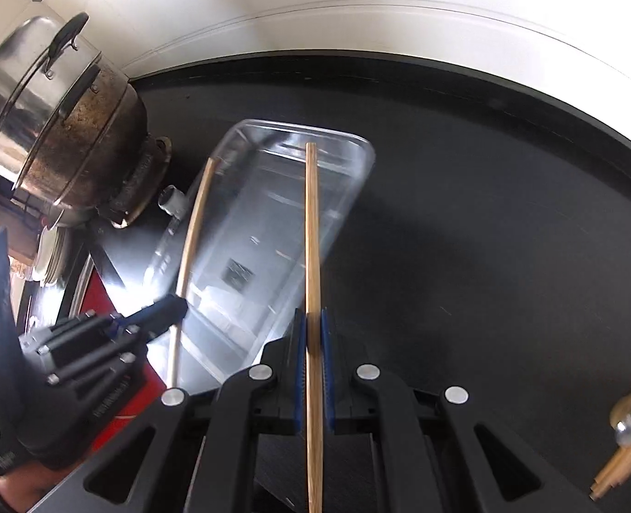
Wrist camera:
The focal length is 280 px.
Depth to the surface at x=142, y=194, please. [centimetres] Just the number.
43.2
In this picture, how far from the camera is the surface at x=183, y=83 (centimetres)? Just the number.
57.0
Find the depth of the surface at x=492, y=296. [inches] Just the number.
8.5
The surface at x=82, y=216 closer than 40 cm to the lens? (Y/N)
N
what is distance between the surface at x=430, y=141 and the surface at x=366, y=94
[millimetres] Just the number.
121
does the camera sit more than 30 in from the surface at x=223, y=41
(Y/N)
N
